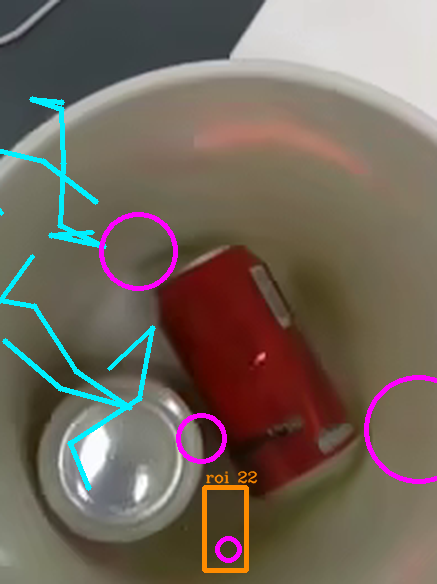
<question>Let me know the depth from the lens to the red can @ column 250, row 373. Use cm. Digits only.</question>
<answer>42.2</answer>
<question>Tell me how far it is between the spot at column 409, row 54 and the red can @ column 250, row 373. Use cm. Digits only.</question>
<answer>24.7</answer>
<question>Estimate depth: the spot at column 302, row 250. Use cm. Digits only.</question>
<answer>43.1</answer>
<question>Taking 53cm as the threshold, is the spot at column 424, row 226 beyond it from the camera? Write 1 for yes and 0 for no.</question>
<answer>0</answer>
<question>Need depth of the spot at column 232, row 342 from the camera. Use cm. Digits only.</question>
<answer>42.8</answer>
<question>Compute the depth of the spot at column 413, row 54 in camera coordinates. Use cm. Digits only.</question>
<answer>54.0</answer>
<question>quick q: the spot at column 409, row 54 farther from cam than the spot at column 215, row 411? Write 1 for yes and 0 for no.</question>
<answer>1</answer>
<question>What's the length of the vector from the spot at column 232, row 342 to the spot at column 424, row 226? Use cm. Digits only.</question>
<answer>13.1</answer>
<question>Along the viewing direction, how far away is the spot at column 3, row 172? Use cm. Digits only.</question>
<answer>27.7</answer>
